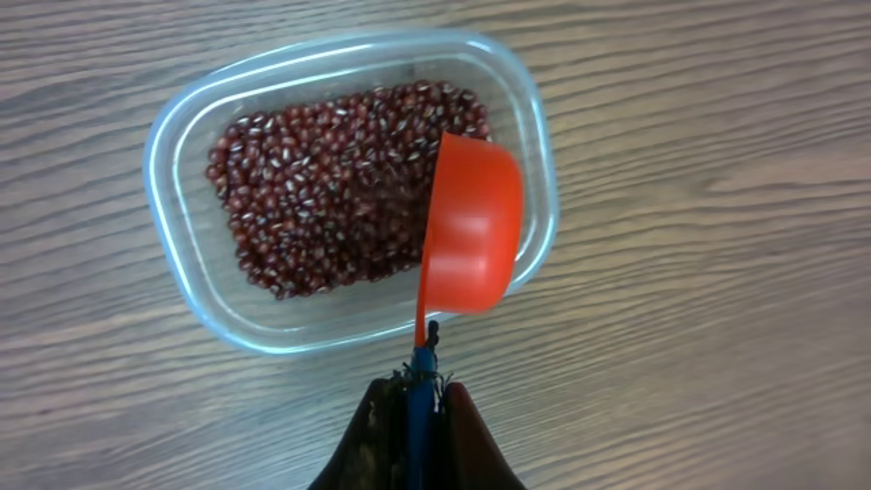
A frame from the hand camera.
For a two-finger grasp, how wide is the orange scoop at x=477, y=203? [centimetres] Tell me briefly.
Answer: 3 cm wide.
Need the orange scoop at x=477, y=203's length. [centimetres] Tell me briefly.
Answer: Probably 6 cm.
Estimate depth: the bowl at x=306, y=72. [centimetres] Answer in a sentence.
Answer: I'd estimate 17 cm.
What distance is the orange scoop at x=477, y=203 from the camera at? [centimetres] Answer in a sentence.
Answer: I'd estimate 14 cm.
